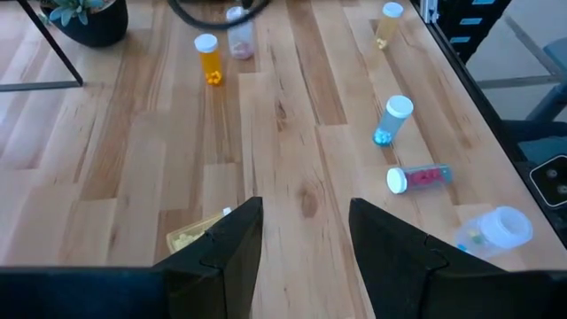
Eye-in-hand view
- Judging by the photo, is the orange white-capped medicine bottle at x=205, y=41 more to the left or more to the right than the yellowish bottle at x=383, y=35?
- Left.
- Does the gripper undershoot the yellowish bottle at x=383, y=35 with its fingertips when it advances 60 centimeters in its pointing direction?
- No.
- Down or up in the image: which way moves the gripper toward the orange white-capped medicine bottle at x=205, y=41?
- Up.
